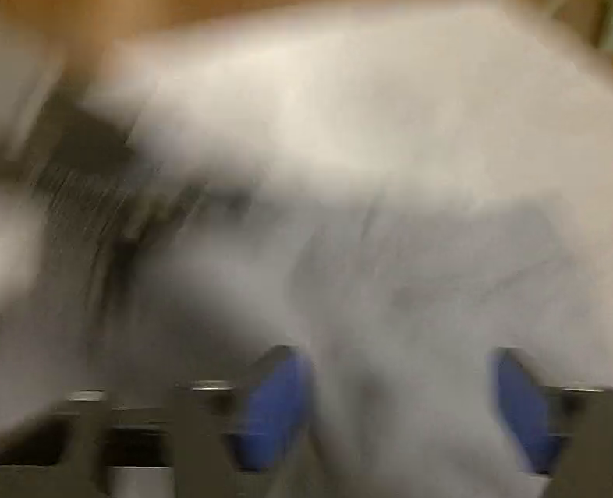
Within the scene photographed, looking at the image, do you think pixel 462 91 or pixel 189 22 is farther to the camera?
pixel 189 22

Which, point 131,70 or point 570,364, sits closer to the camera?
point 570,364

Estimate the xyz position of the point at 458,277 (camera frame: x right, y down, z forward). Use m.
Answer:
(0.100, 0.019, 0.375)

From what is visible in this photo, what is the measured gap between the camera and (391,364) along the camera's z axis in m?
0.33

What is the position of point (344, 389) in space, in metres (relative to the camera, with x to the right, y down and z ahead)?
(0.020, 0.079, 0.321)

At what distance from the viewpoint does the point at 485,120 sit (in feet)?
1.62

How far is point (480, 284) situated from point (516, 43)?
362 millimetres

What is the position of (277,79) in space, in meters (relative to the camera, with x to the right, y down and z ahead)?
(-0.031, -0.162, 0.543)

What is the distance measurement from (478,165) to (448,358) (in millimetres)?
186

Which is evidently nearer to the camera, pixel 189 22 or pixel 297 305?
pixel 297 305

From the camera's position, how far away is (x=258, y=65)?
0.56 m

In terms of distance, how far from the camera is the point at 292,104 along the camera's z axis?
0.52m

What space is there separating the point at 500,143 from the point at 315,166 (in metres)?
0.16

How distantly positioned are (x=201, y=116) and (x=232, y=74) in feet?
0.24

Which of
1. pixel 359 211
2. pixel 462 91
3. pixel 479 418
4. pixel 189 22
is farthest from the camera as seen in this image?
pixel 189 22

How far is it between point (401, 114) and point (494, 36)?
0.672 feet

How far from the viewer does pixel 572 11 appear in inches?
66.65

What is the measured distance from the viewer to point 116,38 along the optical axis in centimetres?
166.3

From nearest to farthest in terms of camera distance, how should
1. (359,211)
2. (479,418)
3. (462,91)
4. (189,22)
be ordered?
1. (479,418)
2. (359,211)
3. (462,91)
4. (189,22)

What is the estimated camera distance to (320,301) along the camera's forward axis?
0.36 m

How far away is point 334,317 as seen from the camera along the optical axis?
0.35m

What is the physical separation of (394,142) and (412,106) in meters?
0.06

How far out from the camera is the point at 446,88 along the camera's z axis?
529 mm
